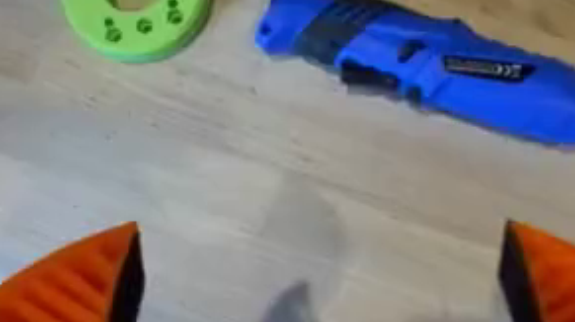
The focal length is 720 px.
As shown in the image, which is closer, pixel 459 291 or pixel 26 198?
pixel 459 291

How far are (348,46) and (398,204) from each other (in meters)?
0.097

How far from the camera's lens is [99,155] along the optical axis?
1.473ft

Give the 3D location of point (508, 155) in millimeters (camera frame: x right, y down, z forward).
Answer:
(132, -3, 429)

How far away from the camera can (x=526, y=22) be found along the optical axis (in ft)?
1.461

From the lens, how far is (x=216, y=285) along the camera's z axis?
0.427 m

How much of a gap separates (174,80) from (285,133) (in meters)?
0.077

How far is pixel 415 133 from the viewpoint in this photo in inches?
17.18

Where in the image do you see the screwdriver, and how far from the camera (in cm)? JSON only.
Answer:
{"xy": [431, 56], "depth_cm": 40.3}

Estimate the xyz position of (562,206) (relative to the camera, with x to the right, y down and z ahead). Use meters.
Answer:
(0.162, 0.027, 0.420)

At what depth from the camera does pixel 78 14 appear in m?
0.447

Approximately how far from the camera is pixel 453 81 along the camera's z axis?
0.400 meters

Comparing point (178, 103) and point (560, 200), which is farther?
point (178, 103)

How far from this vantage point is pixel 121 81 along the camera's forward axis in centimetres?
45.8

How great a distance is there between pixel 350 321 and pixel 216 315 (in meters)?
0.079

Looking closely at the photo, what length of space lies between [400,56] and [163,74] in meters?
0.149

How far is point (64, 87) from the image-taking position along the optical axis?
0.460 metres
